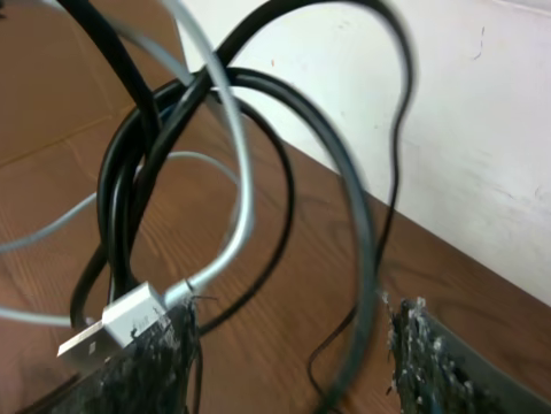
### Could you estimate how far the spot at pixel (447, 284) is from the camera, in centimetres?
54 cm

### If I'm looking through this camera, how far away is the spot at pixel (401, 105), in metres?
0.52 m

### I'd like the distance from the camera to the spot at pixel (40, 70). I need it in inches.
30 in

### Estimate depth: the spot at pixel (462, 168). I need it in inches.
20 in

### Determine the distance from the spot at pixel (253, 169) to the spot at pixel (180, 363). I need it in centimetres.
66 cm

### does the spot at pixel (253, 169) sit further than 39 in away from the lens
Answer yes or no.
no

